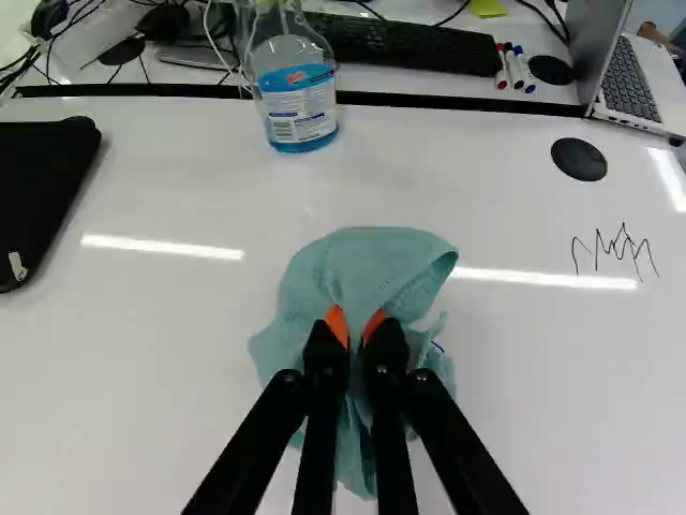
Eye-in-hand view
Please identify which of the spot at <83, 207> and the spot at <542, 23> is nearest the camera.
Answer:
The spot at <83, 207>.
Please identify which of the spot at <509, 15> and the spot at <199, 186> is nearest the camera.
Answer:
The spot at <199, 186>.
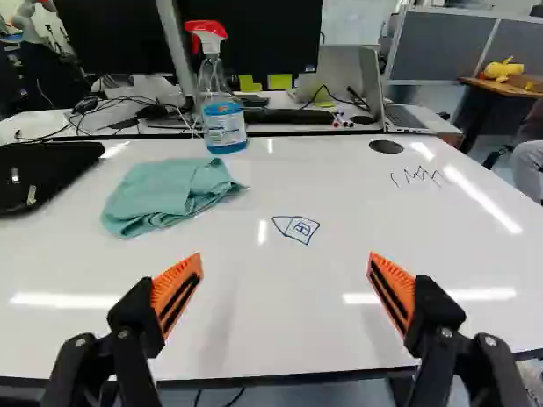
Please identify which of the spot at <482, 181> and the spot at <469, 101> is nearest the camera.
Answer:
The spot at <482, 181>.
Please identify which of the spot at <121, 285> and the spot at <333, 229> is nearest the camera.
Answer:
The spot at <121, 285>.
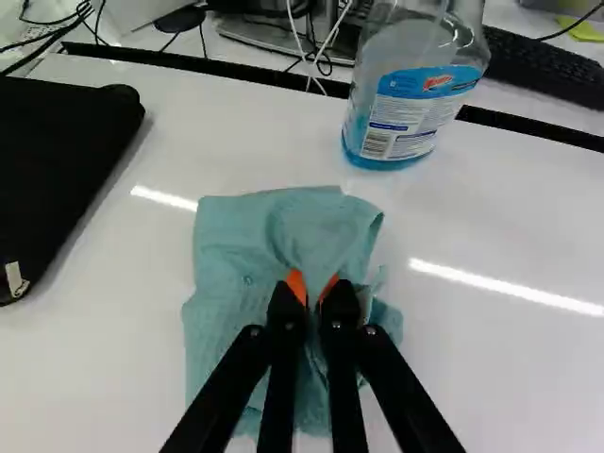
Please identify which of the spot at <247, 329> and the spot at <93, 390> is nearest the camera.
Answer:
The spot at <247, 329>.
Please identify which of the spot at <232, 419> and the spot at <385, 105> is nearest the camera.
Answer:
The spot at <232, 419>.
